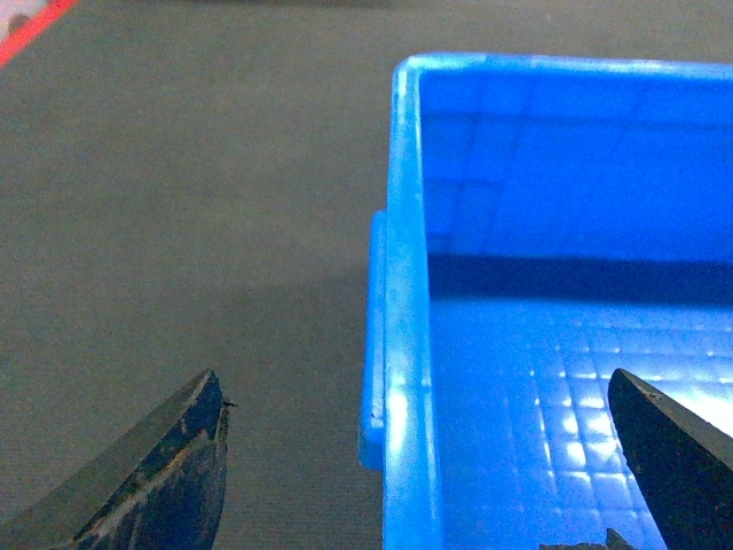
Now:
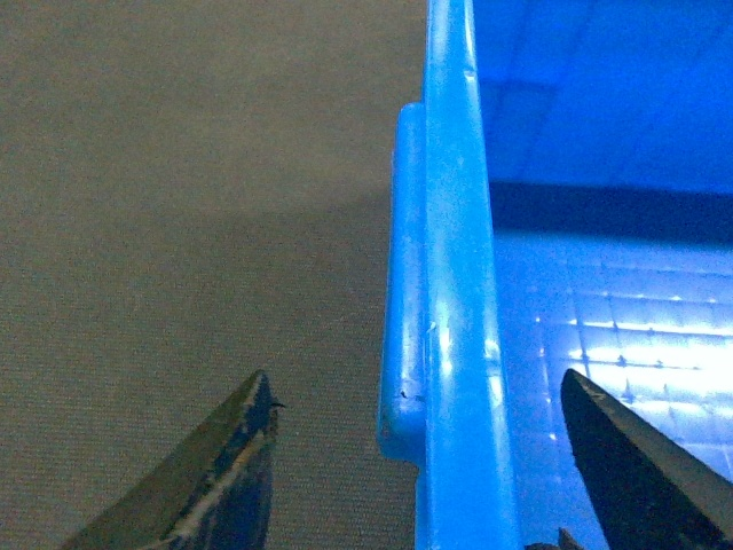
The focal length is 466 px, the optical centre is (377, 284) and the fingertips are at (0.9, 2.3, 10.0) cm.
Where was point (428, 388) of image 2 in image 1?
[385, 410]
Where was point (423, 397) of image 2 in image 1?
[383, 417]
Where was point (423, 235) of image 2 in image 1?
[385, 308]
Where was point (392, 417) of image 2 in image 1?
[366, 431]
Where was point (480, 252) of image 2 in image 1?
[420, 319]
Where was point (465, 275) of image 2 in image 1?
[409, 335]
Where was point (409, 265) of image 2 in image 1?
[377, 329]
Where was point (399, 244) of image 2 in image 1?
[371, 314]
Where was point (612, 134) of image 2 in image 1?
[553, 216]
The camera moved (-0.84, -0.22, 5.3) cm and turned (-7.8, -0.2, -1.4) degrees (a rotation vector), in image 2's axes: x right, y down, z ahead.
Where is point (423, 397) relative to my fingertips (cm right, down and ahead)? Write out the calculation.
In image 1: (383, 417)
Lens distortion: small
Corrected for the turn = (383, 417) rotated by (7.8, 0.2, 1.4) degrees = (382, 351)
Parallax in y = 351 - 397 = -46 px
Pixels from centre = 351 - 284 = 67 px
Depth = (focal length * move down - pixels from centre * move ahead) / parallax = (466 * (-0.22) - 67 * 5.3) / (-46) = (-102.52 - 355.1) / (-46) = -457.62 / (-46) = 9.9 cm
Right of the camera = (x - centre x) * depth / focal length = (423 - 377) * 9.9 / 466 = 1.0 cm
Down from the camera = (y - centre y) * depth / focal length = (397 - 284) * 9.9 / 466 = 2.4 cm
Offset = (right, down, depth) - fingertips = (1.0, 2.4, 9.9) - (0.9, 2.3, 10.0) = (0.1, 0.1, -0.1) cm
Between the fingers? yes
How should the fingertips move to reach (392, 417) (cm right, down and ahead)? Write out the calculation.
In image 1: (366, 431)
Lens distortion: small
Corrected for the turn = (366, 431) rotated by (7.8, 0.2, 1.4) degrees = (365, 363)
Parallax in y = 363 - 417 = -54 px
Pixels from centre = 363 - 284 = 79 px
Depth = (focal length * move down - pixels from centre * move ahead) / parallax = (466 * (-0.22) - 79 * 5.3) / (-54) = (-102.52 - 418.7) / (-54) = -521.22 / (-54) = 9.7 cm
Right of the camera = (x - centre x) * depth / focal length = (392 - 377) * 9.7 / 466 = 0.3 cm
Down from the camera = (y - centre y) * depth / focal length = (417 - 284) * 9.7 / 466 = 2.8 cm
Offset = (right, down, depth) - fingertips = (0.3, 2.8, 9.7) - (0.9, 2.3, 10.0) = (-0.6, 0.5, -0.3) cm
Between the fingers? yes
